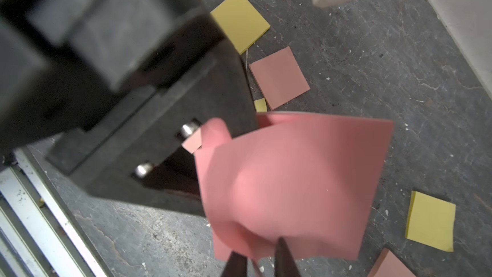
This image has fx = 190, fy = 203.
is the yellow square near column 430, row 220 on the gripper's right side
Yep.
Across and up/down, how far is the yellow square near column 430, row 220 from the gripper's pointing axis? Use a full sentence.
In the tool frame, pointing the fingers straight at the yellow square near column 430, row 220 calls for a shift of 287 mm right and 180 mm down.
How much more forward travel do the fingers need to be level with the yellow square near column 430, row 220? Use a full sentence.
Along the tool axis, the yellow square near column 430, row 220 sits beyond the tool tip by 177 mm.
